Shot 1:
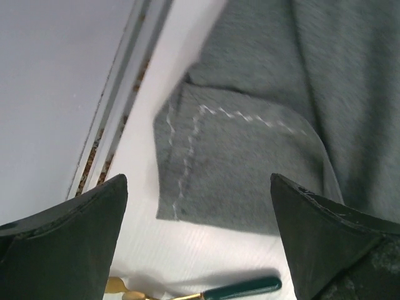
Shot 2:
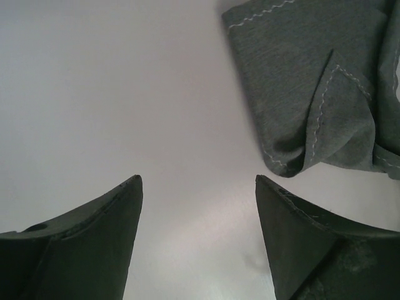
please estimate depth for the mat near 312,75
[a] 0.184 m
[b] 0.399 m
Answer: b
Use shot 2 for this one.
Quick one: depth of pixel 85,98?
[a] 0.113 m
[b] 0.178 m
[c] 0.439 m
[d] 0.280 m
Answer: d
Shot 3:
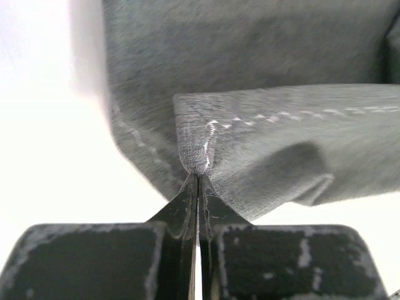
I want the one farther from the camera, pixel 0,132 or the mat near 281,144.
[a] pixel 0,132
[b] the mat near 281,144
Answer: b
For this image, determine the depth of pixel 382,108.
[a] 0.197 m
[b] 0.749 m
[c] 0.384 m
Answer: a
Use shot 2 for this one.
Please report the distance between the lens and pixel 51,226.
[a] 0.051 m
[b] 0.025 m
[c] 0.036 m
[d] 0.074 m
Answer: d
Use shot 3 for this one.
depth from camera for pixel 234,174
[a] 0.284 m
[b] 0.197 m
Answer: b
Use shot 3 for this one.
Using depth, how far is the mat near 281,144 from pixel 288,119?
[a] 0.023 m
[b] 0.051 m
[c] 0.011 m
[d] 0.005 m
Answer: a
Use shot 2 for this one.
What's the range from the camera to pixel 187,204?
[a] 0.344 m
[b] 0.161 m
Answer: a
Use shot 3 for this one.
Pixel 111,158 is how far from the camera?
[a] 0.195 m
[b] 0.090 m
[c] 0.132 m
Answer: a
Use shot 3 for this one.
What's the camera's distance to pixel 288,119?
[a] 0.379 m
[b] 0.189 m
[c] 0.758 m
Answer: b
